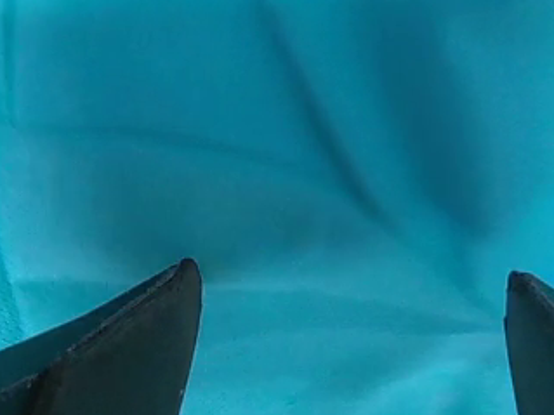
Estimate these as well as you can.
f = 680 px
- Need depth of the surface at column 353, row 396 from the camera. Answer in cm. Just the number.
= 20.6
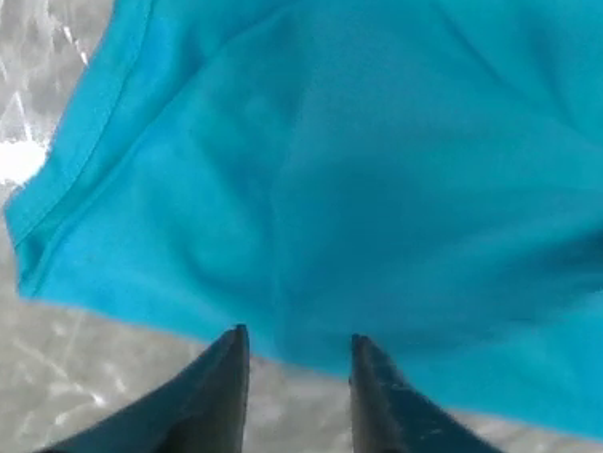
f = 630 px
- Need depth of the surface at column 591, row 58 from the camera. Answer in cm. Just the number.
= 23.0
